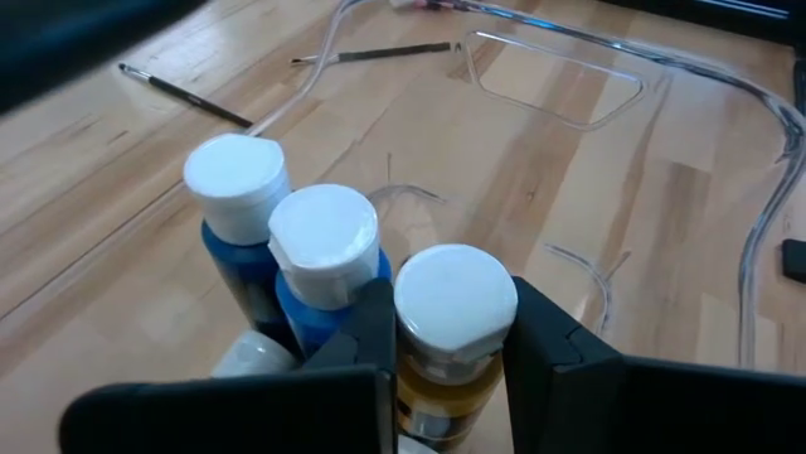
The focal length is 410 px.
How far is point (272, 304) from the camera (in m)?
0.137
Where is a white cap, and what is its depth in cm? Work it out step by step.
Pixel: (236, 174)
Edge pixels: (223, 136), (258, 242)
Size in the image = √((258 - 223)² + (242 - 136)²) = 112 px
Physical size ≈ 3.2 cm
Depth = focal length · physical size / size in the image = 410 · 3.2 / 112 = 11.7 cm
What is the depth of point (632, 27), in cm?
39.9
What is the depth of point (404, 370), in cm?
9.6
